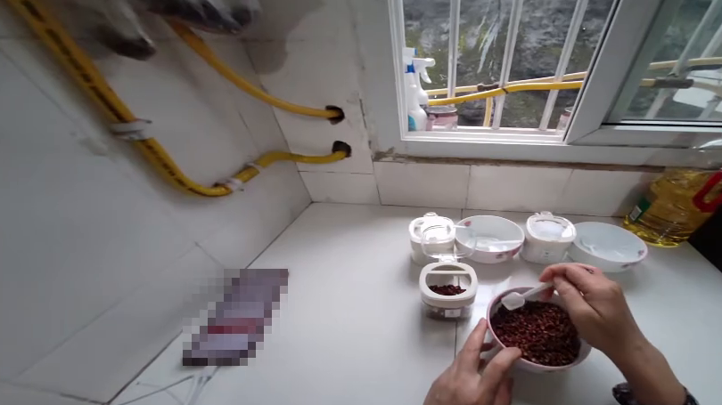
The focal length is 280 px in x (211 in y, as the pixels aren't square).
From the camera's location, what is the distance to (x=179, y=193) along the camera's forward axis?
422 millimetres

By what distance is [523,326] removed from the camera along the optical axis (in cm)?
31.4

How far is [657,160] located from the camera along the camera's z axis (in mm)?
405

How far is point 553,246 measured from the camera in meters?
0.379

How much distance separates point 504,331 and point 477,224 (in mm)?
236

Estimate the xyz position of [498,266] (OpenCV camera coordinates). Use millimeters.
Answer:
(241, 152, 453)

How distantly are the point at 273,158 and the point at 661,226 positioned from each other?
74.7 centimetres

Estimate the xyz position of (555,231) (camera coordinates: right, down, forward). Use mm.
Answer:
(303, 61, 380)

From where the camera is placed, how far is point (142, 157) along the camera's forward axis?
37.6cm

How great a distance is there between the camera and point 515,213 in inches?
23.96

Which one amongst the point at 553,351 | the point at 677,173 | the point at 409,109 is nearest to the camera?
the point at 553,351

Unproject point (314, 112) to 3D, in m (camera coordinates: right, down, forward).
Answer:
(-0.075, -0.210, 0.535)

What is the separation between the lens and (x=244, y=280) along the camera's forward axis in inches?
20.50

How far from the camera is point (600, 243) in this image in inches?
16.65

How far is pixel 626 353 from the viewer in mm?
193

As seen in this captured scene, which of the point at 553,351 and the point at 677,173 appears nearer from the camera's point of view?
the point at 553,351

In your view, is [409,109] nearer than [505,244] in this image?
No

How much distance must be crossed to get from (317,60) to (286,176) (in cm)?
27.7

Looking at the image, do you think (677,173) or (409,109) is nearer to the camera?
(677,173)

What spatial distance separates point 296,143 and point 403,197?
10.17 inches

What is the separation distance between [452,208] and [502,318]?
32.9cm

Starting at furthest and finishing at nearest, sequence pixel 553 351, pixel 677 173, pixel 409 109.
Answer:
pixel 409 109
pixel 677 173
pixel 553 351

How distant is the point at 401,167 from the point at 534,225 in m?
0.298
